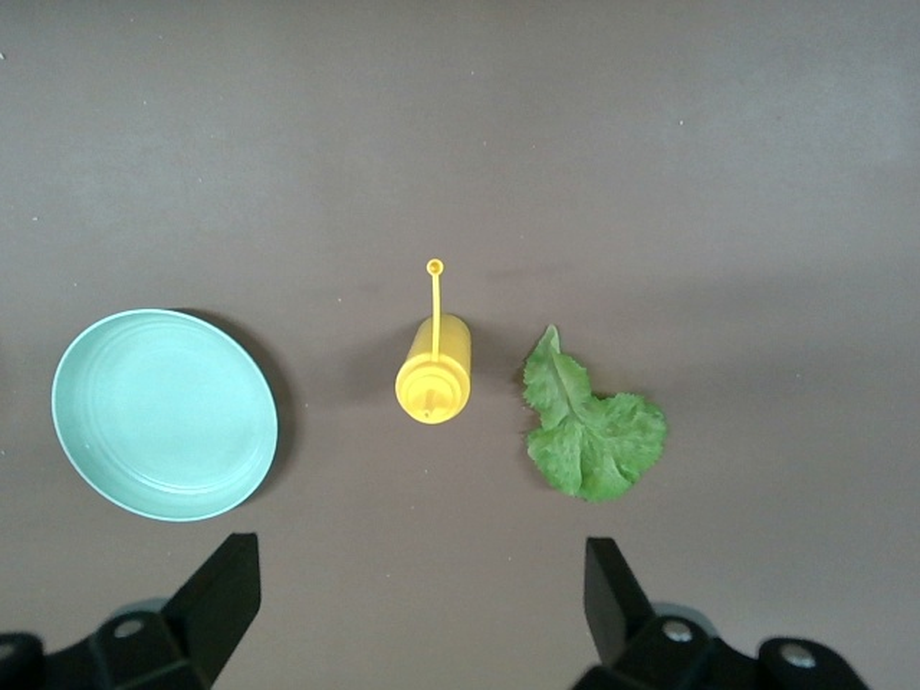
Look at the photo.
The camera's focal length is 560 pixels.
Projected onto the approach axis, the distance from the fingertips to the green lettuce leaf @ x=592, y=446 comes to 33 cm.
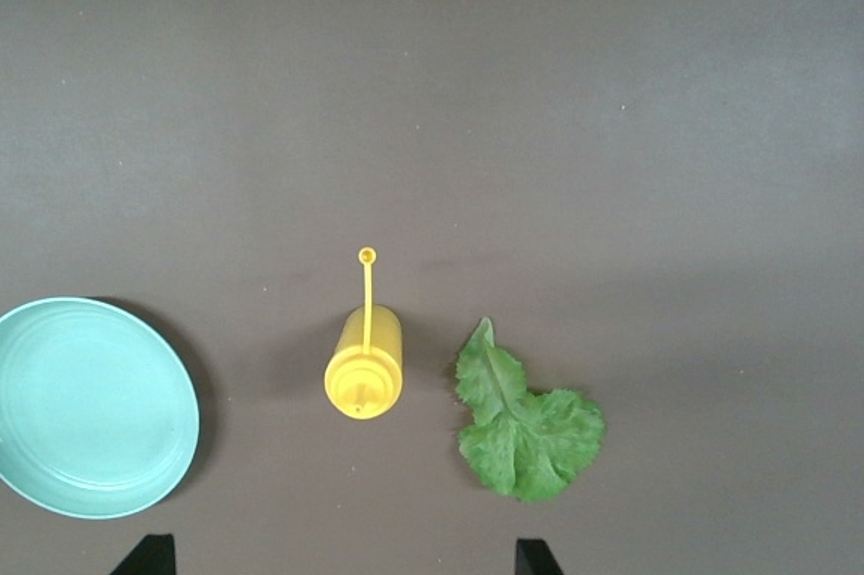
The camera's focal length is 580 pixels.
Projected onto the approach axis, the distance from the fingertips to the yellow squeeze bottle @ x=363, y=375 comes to 18 cm.
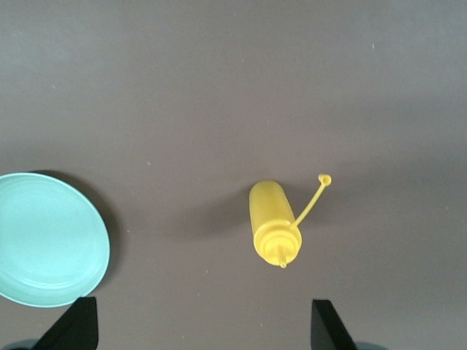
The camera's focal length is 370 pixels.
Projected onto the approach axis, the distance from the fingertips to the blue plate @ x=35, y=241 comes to 34 cm.
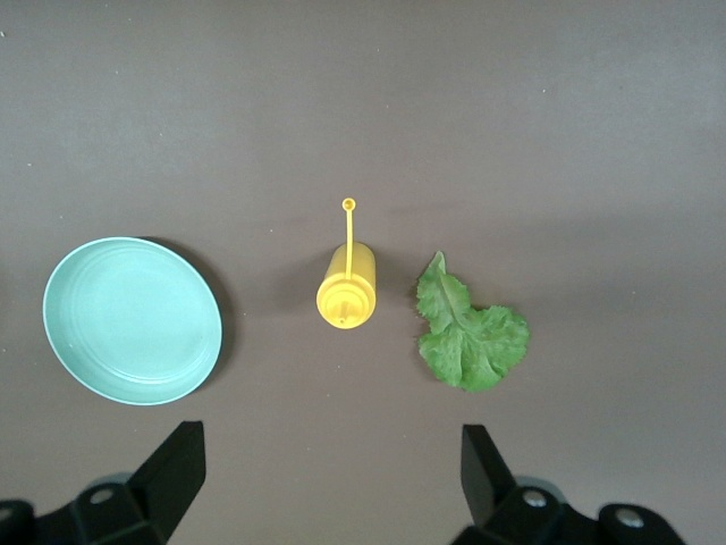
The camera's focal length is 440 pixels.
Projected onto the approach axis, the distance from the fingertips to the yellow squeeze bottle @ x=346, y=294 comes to 18 cm.
